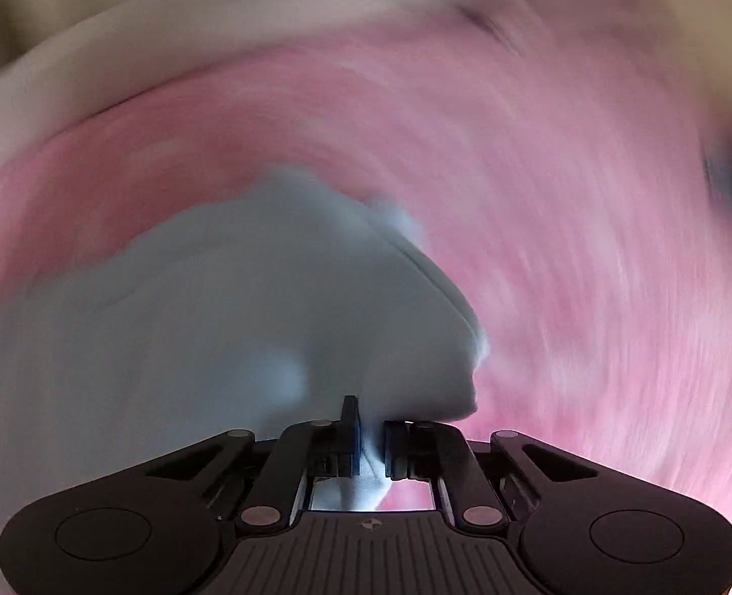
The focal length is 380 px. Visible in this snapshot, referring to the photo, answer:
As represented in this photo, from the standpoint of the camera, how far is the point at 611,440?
0.590 feet

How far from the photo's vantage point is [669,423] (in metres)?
0.175

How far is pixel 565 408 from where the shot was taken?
199 mm

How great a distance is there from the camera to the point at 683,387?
0.187m

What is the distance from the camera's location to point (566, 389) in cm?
20.6

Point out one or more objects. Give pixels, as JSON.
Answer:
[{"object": "blue garment", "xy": [220, 310]}]

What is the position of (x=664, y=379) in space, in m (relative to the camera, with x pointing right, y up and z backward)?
(0.205, -0.053, -0.194)

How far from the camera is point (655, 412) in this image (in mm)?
182

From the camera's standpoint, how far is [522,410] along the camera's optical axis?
0.659 ft

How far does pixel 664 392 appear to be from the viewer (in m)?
0.188

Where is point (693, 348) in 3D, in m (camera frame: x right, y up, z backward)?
(0.246, -0.035, -0.202)
